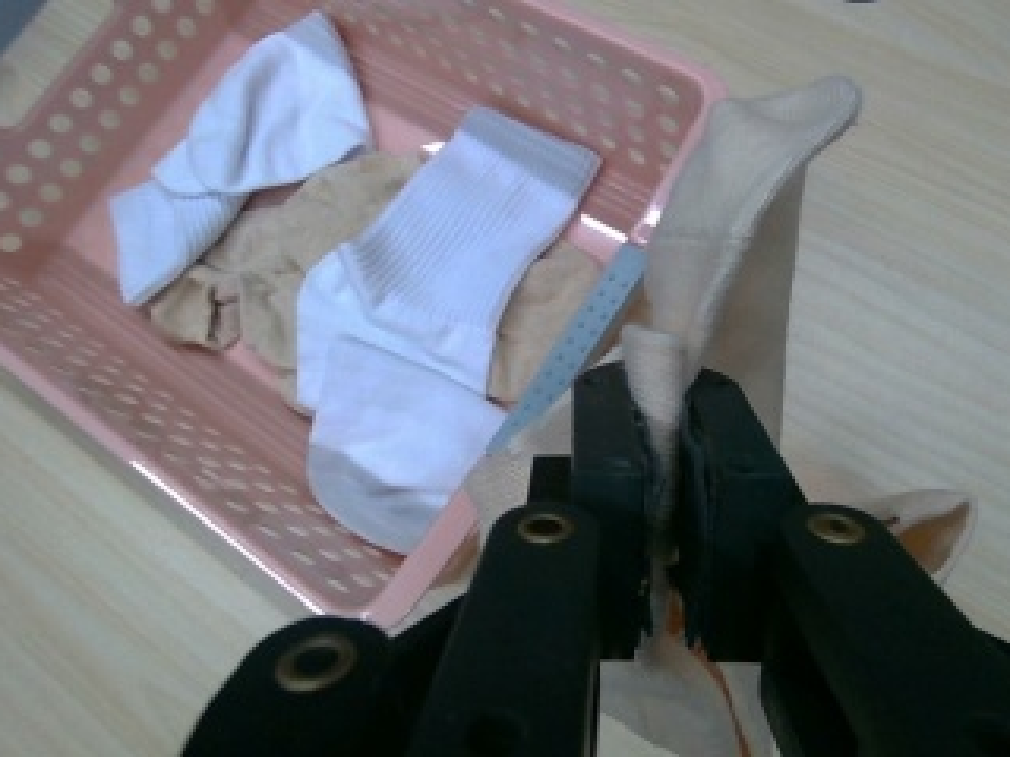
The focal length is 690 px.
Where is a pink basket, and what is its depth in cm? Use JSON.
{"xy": [184, 411], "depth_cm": 28.6}
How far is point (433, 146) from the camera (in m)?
0.326
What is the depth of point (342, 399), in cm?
27.9
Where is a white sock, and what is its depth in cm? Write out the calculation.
Position in the image: (282, 118)
Endpoints: (113, 232), (352, 67)
Span in pixels = √((352 − 113)² + (232 − 67)²) = 290 px
Physical span ≈ 14.0 cm
Depth = focal length × physical span ÷ span in pixels = 690 × 14.0 ÷ 290 = 33.3 cm
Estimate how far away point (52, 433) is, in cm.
31.9
